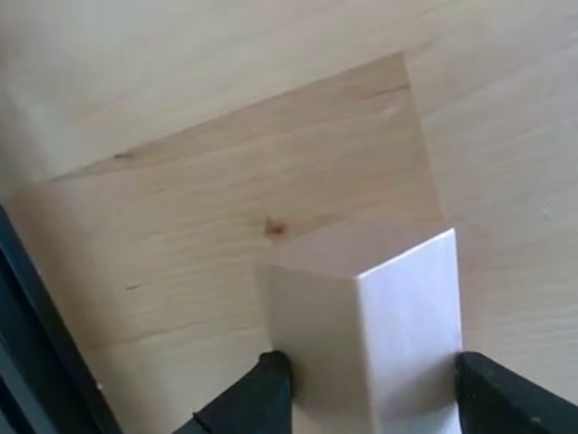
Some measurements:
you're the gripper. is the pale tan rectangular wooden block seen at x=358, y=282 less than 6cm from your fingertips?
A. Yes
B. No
A. Yes
